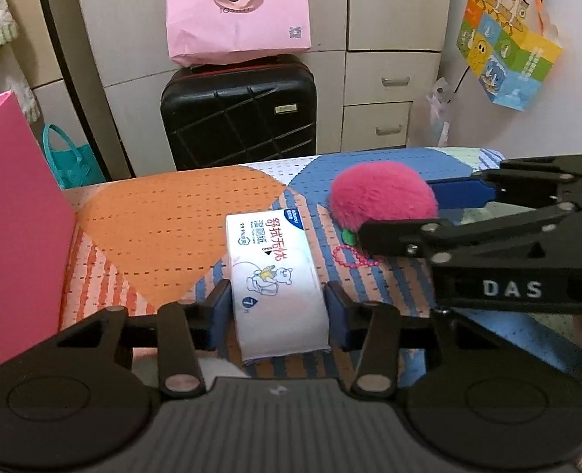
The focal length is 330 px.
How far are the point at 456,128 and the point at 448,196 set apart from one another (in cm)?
91.6

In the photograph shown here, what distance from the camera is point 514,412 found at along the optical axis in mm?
45

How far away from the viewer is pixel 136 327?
8.8 cm

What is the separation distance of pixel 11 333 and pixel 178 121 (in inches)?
24.89

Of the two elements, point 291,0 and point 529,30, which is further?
point 291,0

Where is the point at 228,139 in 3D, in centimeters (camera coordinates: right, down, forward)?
(-13.8, -21.7, 69.9)

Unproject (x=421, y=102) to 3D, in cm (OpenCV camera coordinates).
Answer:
(43.1, -42.5, 93.7)

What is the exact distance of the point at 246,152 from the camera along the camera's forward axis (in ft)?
2.407

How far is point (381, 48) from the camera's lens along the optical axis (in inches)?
32.38

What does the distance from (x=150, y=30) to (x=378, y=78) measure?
2.216ft

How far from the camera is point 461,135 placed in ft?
2.962

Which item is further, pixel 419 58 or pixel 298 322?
pixel 419 58

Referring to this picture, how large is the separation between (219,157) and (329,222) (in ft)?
1.922

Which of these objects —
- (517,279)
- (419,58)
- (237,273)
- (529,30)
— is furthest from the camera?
(419,58)

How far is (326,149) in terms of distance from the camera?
1.076 meters

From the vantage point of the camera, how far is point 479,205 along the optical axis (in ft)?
0.561

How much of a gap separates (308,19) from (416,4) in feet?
1.327

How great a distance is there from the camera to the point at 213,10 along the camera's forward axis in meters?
0.561

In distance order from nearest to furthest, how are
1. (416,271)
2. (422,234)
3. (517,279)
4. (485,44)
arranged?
(517,279)
(422,234)
(416,271)
(485,44)

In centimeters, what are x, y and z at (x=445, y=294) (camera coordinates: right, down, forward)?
(5.5, 2.1, 10.6)

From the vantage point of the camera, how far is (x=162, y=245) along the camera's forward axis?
19.5 cm

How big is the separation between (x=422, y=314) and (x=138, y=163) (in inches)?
39.23

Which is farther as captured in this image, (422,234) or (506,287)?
(422,234)
